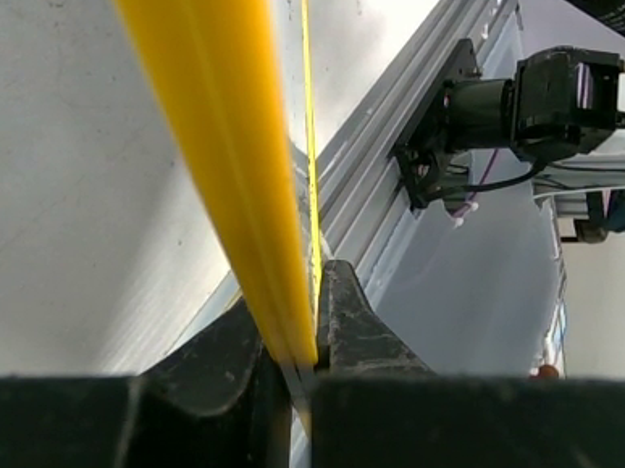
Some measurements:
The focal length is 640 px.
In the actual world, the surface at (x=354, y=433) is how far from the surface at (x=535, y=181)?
91.1 cm or so.
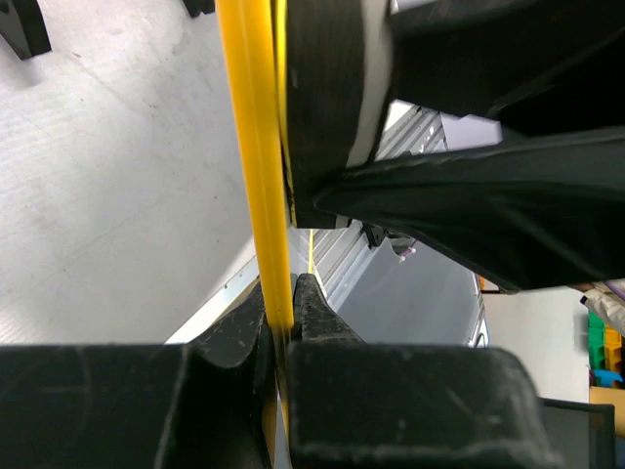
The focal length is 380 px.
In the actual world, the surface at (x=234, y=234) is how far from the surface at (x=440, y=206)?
28.5 cm or so.
